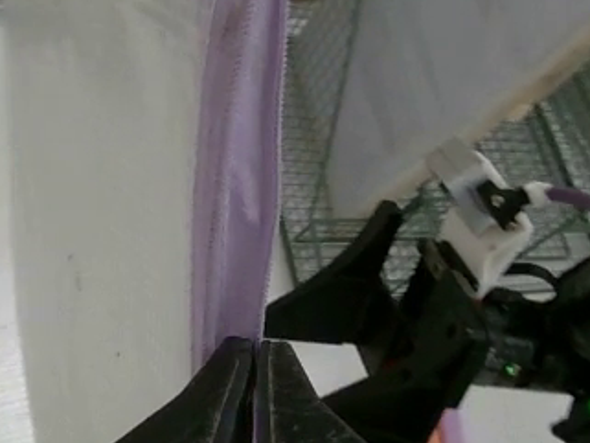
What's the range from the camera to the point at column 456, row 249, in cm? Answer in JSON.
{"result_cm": 40.7}
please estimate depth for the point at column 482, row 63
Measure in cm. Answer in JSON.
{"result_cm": 52.0}
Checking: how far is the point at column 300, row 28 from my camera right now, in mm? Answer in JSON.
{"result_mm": 752}
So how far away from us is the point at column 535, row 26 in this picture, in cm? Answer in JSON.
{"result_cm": 48.1}
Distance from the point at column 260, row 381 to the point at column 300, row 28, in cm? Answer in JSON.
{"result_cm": 67.2}
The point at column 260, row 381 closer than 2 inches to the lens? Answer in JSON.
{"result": false}
